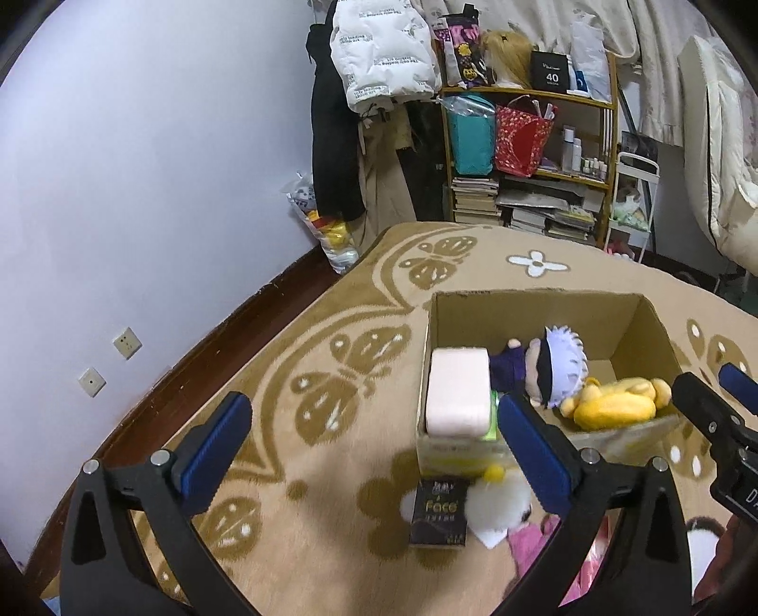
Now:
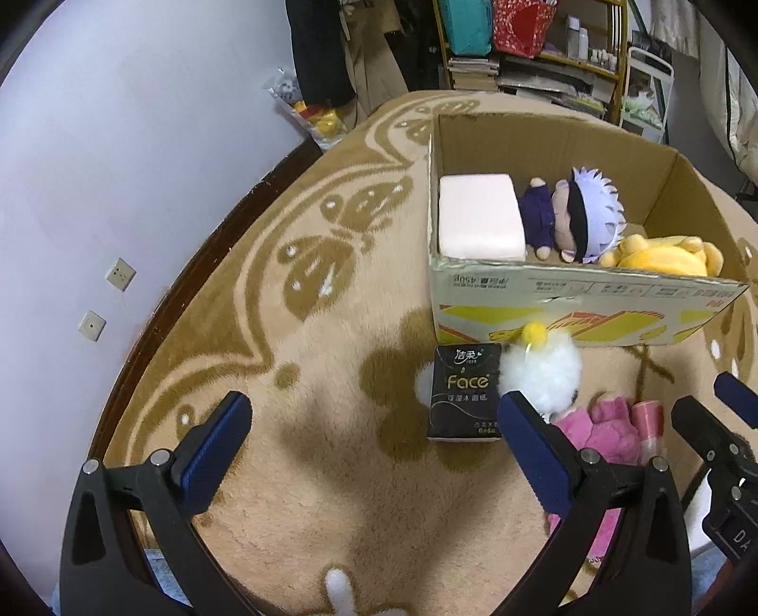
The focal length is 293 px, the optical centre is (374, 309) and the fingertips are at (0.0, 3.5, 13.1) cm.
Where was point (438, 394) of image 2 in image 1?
[418, 514]
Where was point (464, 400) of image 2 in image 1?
[437, 519]
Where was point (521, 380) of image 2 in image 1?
[482, 506]
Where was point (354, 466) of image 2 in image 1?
[348, 561]
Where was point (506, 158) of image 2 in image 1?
[489, 325]
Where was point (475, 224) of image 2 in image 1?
[454, 397]
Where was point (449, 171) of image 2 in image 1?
[441, 343]
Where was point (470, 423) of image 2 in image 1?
[441, 536]
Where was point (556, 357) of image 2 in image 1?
[510, 490]
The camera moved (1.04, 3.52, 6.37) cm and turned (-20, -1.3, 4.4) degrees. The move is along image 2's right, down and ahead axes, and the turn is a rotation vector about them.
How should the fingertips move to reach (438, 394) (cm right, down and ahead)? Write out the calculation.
In image 1: (418, 514)
Lens distortion: too large to triangulate
Depth ≈ 18.1 cm
Right of the camera ≈ 4.1 cm
Down from the camera ≈ 5.5 cm
Offset = (right, down, depth) - fingertips = (4.1, 5.5, 18.1) - (0.0, 3.5, 13.1) = (4.1, 2.0, 5.0) cm
Between the fingers? no
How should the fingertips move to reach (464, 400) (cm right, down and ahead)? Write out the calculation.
In image 1: (437, 519)
Lens distortion: too large to triangulate
Depth ≈ 17.1 cm
Right of the camera ≈ 5.6 cm
Down from the camera ≈ 5.7 cm
Offset = (right, down, depth) - fingertips = (5.6, 5.7, 17.1) - (0.0, 3.5, 13.1) = (5.6, 2.2, 4.0) cm
Between the fingers? no
